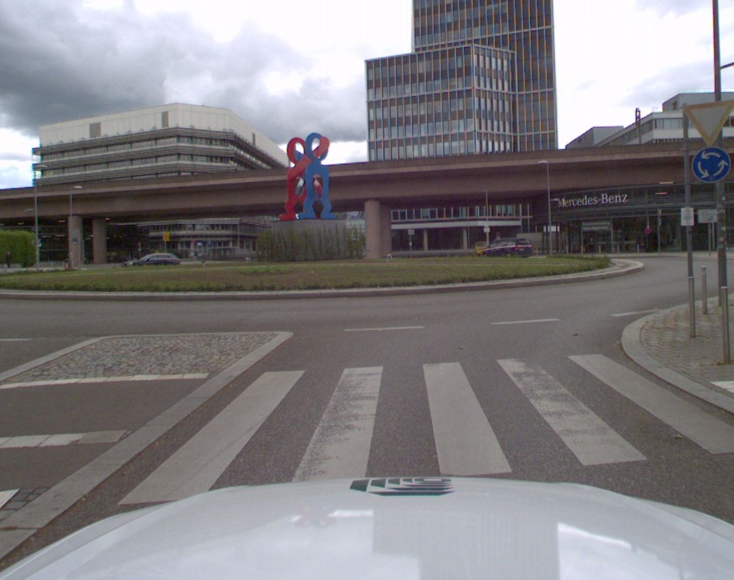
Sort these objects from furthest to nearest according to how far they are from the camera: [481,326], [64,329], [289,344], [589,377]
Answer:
[64,329], [481,326], [289,344], [589,377]

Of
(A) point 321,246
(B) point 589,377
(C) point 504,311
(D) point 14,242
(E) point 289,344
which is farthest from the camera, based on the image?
(D) point 14,242

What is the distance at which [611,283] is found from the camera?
67.6ft

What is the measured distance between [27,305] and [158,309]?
188 inches

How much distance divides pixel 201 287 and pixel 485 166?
55.7m

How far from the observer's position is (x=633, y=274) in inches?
980

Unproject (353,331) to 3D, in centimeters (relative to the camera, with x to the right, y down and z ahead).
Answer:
(-21, 73, 1152)

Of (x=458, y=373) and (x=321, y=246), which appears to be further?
(x=321, y=246)

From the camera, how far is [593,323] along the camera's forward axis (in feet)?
39.1

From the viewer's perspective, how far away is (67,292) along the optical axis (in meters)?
20.9

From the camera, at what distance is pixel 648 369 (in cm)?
715

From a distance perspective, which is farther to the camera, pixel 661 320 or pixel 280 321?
pixel 280 321

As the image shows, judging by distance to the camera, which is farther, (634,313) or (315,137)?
(315,137)

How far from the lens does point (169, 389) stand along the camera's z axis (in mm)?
6753

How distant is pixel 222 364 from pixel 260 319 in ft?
19.0

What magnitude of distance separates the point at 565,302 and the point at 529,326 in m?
4.64

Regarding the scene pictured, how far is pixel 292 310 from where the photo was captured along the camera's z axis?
15.7 metres

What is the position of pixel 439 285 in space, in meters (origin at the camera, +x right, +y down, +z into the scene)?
(2.53, -0.20, 20.83)

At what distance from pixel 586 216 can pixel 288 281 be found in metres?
55.4

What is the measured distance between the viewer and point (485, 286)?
20.0 meters

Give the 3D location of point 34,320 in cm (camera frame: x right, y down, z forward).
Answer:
(-786, 67, 1513)

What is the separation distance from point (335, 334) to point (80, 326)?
622cm

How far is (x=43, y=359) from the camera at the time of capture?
915 cm
